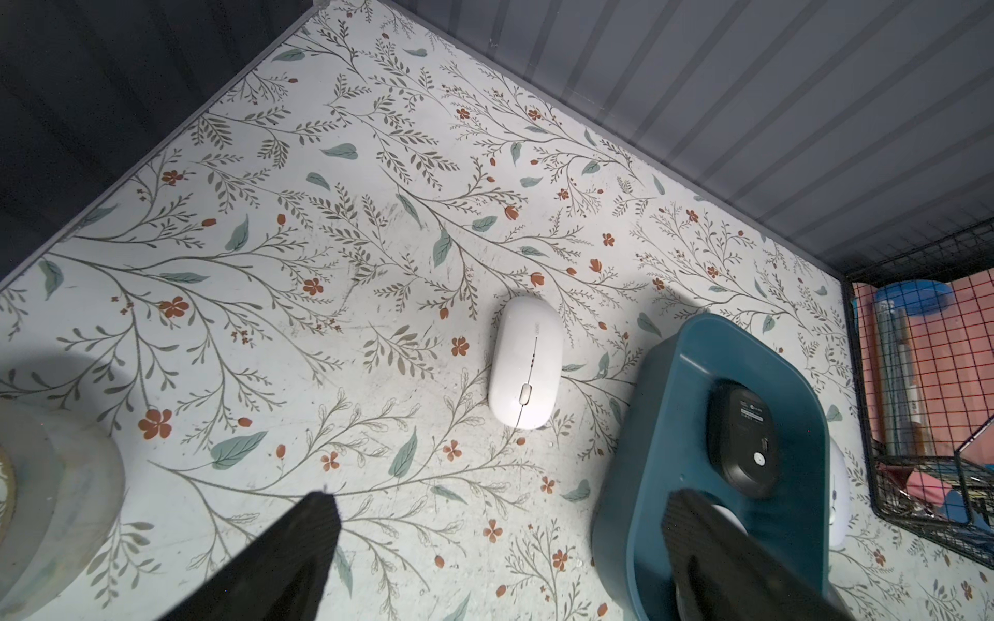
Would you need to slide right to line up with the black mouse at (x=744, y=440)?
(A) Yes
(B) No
A
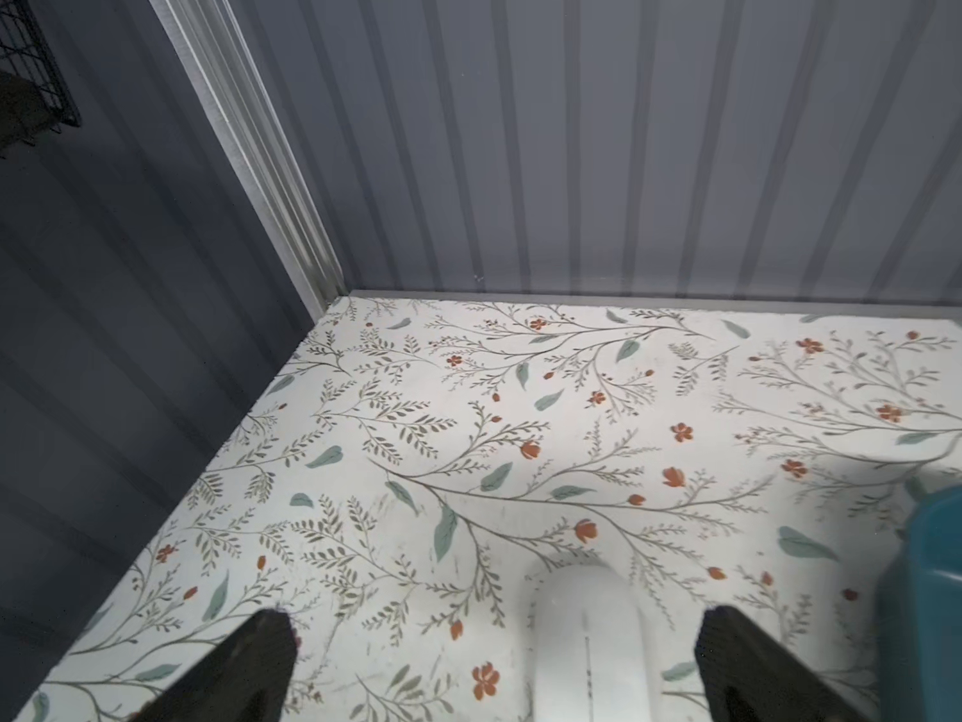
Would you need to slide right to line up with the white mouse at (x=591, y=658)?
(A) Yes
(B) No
A
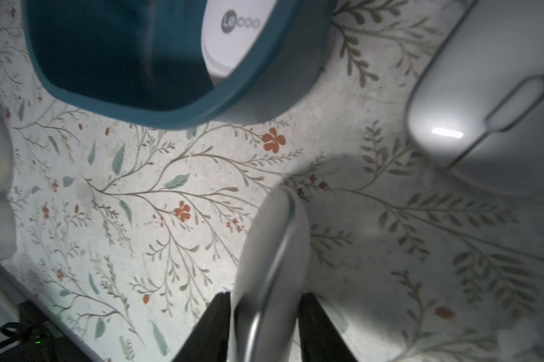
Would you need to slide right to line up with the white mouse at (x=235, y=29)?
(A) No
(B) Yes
A
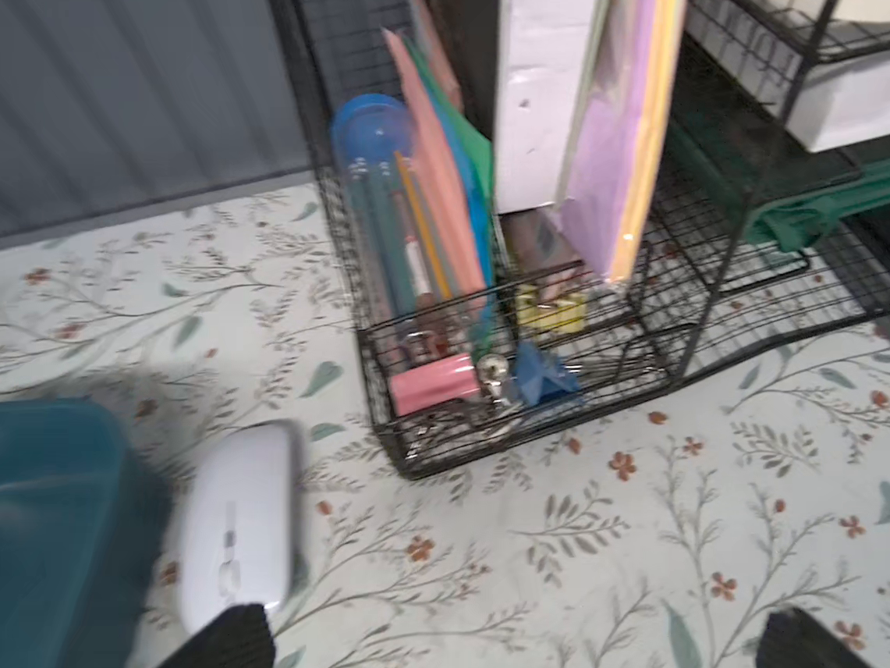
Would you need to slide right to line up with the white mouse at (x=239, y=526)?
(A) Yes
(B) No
B
